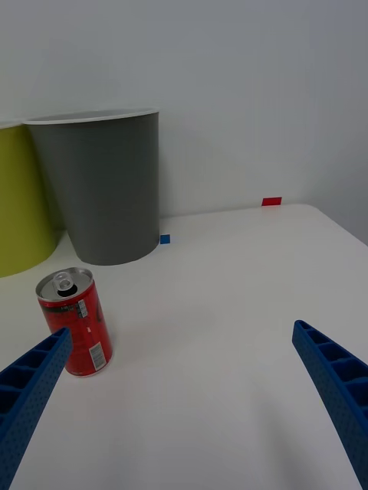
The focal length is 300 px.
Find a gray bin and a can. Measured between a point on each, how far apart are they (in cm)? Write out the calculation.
Gray bin: pixel (105, 181), depth ≈ 42.8 cm
Can: pixel (73, 298), depth ≈ 26.3 cm
Offset in the image plane ≈ 14.0 cm
Depth offset = 42.8 - 26.3 = 16.5 cm
Total distance = sqrt(offset in the image plane^2 + depth offset^2) = sqrt(14.0^2 + 16.5^2) = 21.6 cm
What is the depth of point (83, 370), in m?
0.301
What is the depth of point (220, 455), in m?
0.233
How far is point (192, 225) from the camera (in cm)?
62.2
